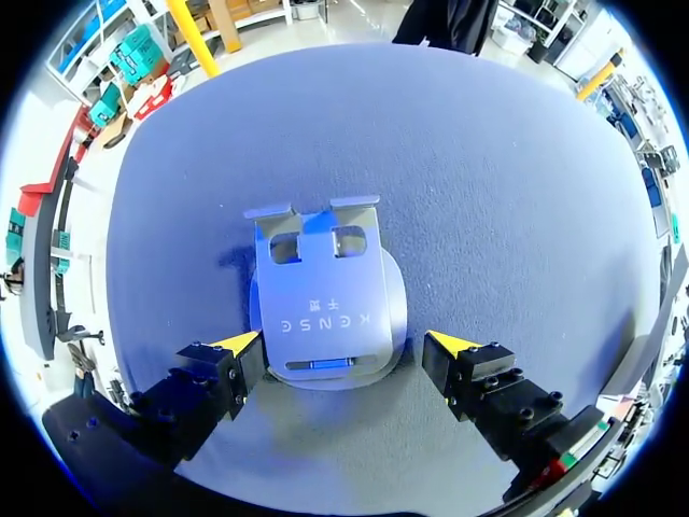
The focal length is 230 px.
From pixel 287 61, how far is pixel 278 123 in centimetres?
8.2

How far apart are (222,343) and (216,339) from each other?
0.119 ft

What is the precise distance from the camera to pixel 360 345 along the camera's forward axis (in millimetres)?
95

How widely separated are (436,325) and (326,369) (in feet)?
0.21

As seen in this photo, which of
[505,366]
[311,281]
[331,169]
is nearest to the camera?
[505,366]

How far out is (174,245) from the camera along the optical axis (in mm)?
118

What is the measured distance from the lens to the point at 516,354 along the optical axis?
110mm

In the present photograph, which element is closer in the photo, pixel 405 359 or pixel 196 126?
pixel 405 359

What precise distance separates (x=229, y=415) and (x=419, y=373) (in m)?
0.10

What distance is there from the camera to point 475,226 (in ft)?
0.40

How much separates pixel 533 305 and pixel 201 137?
0.27 metres

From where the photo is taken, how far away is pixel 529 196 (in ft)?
0.42

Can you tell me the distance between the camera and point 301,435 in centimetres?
10.3

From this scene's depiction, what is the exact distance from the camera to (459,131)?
13.3 cm

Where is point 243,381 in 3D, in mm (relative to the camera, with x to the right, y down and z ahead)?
(-43, 54, 78)

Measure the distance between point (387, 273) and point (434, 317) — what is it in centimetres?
3.7

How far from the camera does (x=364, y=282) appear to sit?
0.10 m

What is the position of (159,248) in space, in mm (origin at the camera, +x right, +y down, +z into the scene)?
(-128, -3, 117)

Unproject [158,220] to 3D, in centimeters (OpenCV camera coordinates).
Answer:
(-13.4, -2.3, 12.0)

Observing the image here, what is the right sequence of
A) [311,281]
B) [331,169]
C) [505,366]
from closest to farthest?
1. [505,366]
2. [311,281]
3. [331,169]

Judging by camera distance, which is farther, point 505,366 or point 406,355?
point 406,355

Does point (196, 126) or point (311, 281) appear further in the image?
point (196, 126)

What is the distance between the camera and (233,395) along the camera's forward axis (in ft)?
0.22
